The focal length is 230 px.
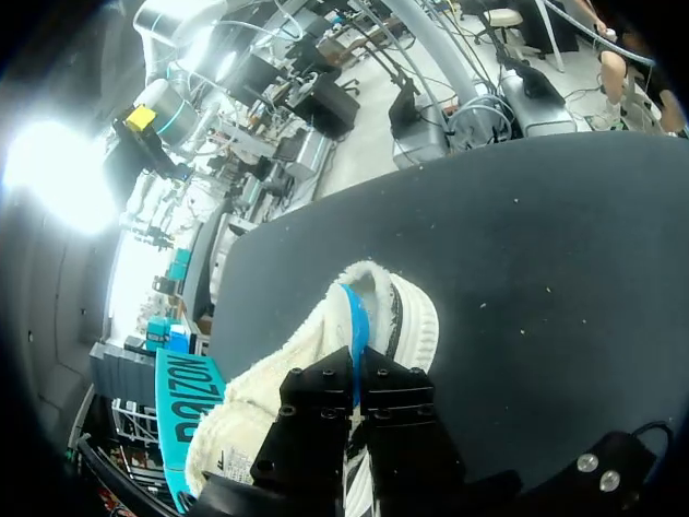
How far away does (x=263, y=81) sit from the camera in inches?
59.55

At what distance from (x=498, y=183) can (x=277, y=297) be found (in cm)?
29.4

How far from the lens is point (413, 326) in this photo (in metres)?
0.126

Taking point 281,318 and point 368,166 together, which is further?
point 368,166

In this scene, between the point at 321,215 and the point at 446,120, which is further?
the point at 446,120

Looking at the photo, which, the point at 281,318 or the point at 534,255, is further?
the point at 281,318

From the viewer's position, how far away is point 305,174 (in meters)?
1.841

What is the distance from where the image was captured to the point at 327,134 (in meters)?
1.922

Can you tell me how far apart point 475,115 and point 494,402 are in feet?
3.146

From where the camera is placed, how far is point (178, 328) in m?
1.201

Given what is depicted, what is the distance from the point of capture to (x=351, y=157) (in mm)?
1695

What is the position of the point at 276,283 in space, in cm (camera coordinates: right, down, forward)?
(-10.0, 3.6, 32.9)

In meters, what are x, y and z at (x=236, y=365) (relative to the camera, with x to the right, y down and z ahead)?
(-0.203, 0.197, 0.362)

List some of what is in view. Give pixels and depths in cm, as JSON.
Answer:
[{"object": "black table", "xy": [543, 247], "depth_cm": 10.6}, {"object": "shoe", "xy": [381, 315], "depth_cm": 11.6}]

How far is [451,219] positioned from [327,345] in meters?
0.129

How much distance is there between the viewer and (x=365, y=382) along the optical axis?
0.251ft

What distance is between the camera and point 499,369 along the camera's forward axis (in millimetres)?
104

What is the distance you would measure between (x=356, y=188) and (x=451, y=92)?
156.3cm
